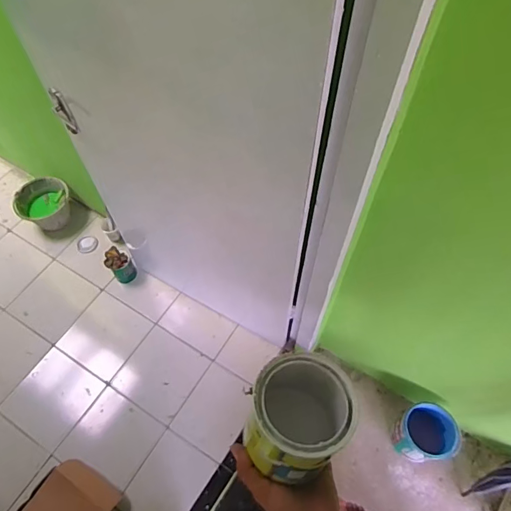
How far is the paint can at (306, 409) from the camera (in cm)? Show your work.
Edge pixels: (299, 350), (299, 484)
True span: about 14.4 cm
Apparent span = 484 - 350 = 134 px
Focal length: about 420 px
Depth = focal length * true span / apparent span = 420 * 14.4 / 134 = 45.1 cm
